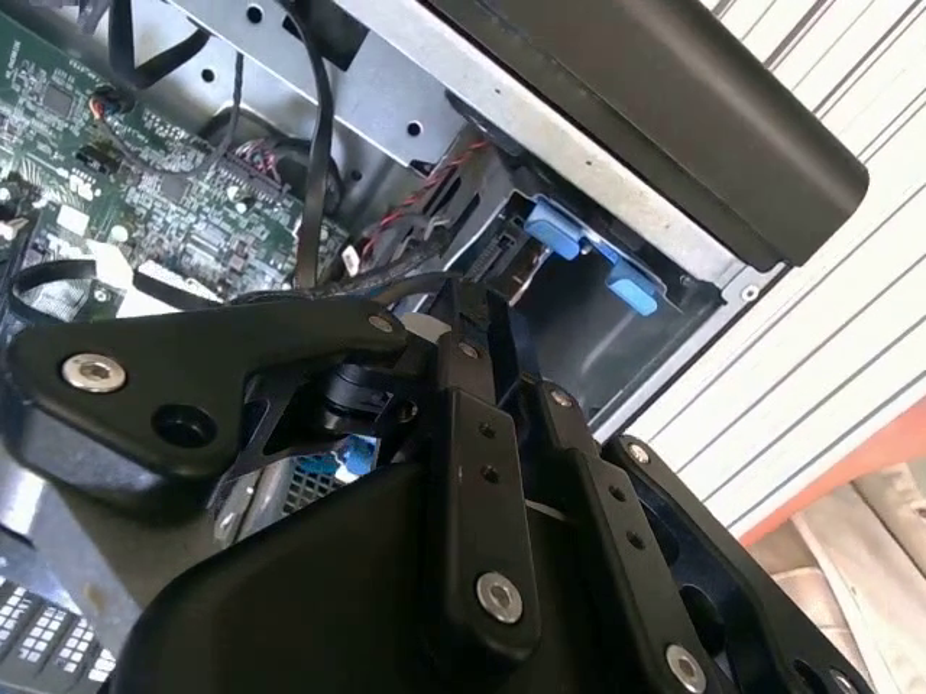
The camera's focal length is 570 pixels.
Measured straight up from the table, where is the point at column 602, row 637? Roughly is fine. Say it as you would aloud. Twenty-six centimetres
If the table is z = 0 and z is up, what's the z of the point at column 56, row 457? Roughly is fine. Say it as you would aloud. Twenty-five centimetres
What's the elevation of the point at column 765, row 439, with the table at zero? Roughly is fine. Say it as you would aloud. Zero centimetres
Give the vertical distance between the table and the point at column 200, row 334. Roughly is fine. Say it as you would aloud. Twenty-three centimetres
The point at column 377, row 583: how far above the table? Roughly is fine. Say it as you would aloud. Twenty-six centimetres
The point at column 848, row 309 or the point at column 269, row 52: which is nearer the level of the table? The point at column 848, row 309
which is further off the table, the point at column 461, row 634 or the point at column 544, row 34 The point at column 461, row 634
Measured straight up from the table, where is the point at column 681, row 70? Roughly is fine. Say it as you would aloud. Sixteen centimetres
